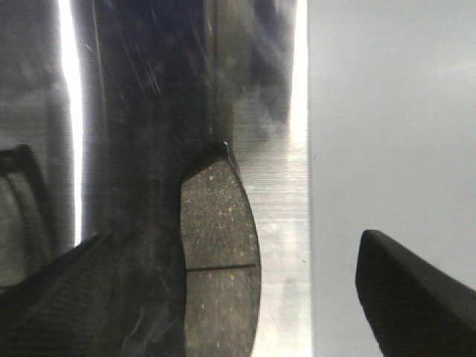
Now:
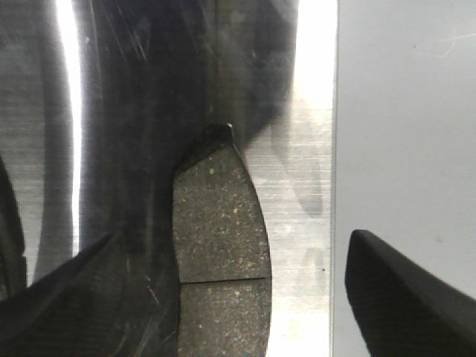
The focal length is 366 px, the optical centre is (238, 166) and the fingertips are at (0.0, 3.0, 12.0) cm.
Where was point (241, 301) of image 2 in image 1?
[236, 284]
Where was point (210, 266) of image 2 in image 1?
[210, 255]
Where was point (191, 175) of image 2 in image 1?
[195, 181]
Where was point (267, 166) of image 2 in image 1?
[255, 176]
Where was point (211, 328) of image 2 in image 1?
[211, 308]
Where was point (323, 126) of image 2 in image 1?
[299, 143]
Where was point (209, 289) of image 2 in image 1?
[209, 274]
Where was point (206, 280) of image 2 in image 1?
[207, 266]
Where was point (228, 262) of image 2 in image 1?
[224, 252]
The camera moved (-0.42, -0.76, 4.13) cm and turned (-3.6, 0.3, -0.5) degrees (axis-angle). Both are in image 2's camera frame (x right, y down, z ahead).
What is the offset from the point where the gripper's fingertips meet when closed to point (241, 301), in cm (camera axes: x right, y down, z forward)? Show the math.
Same point in image 1: (236, 284)
Lens distortion: small
With the camera's turn undone = (236, 284) rotated by (3.6, -0.3, 0.5) degrees = (233, 259)
Shift in y = 259 - 301 = -42 px
Pixels from centre = 259 - 166 = 93 px
Depth = (focal length * move down - pixels from centre * move ahead) / shift = (366 * (-0.76) - 93 * 4.13) / (-42) = (-278.16 - 384.09) / (-42) = -662.25 / (-42) = 15.8 cm
Right of the camera = (x - centre x) * depth / focal length = (241 - 238) * 15.8 / 366 = 0.1 cm
Down from the camera = (y - centre y) * depth / focal length = (301 - 166) * 15.8 / 366 = 5.8 cm
From the fingertips = (right, down, depth) - fingertips = (0.1, 5.8, 15.8) - (0.0, 3.0, 12.0) = (0.1, 2.8, 3.8) cm
Is that point where the fingertips would close? no
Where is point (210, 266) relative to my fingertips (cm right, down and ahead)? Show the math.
Same point in image 1: (210, 255)
Lens distortion: small
With the camera's turn undone = (210, 255) rotated by (3.6, -0.3, 0.5) degrees = (208, 231)
Shift in y = 231 - 266 = -35 px
Pixels from centre = 231 - 166 = 65 px
Depth = (focal length * move down - pixels from centre * move ahead) / shift = (366 * (-0.76) - 65 * 4.13) / (-35) = (-278.16 - 268.45) / (-35) = -546.61 / (-35) = 15.6 cm
Right of the camera = (x - centre x) * depth / focal length = (210 - 238) * 15.6 / 366 = -1.2 cm
Down from the camera = (y - centre y) * depth / focal length = (266 - 166) * 15.6 / 366 = 4.3 cm
From the fingertips = (right, down, depth) - fingertips = (-1.2, 4.3, 15.6) - (0.0, 3.0, 12.0) = (-1.2, 1.3, 3.6) cm
Is that point where the fingertips would close? no
